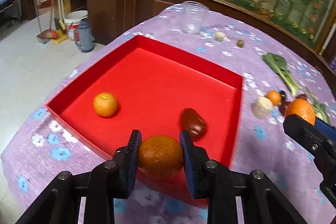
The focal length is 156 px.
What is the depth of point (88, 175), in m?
0.072
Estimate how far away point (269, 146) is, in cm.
20.6
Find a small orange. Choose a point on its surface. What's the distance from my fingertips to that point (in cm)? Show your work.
Where the fingertips would meet: at (160, 134), depth ≈ 13.1 cm
Small orange: at (105, 104), depth ≈ 19.0 cm
Ahead = object depth - fingertip depth = 19.0 - 13.1 = 5.9 cm
Right of the fingertips ≈ -7.0 cm
Down from the fingertips ≈ -2.1 cm
Distance = sqrt(ahead^2 + right^2 + down^2) = sqrt(5.9^2 + (-7.0)^2 + (-2.1)^2) = 9.4 cm
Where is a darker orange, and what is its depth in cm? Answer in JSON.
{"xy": [160, 156], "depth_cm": 9.4}
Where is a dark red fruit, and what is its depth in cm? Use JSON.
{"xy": [193, 123], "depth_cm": 18.9}
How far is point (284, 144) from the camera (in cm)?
21.0
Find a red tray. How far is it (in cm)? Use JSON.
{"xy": [233, 105], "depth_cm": 24.9}
